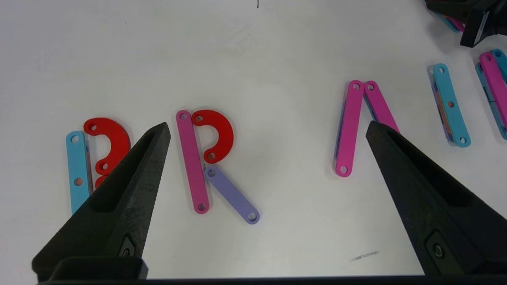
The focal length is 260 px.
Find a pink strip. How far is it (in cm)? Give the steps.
Position in the image: (183, 117)
Opposite edges: (182, 110), (203, 213)
Size in the image = √((203 - 182)² + (213 - 110)²) = 105 px
True size ≈ 13.1 cm
Distance from the camera = focal length · true size / size in the image = 260 · 13.1 / 105 = 32.4 cm
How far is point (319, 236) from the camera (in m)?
0.307
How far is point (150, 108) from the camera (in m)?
0.329
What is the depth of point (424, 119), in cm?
35.1
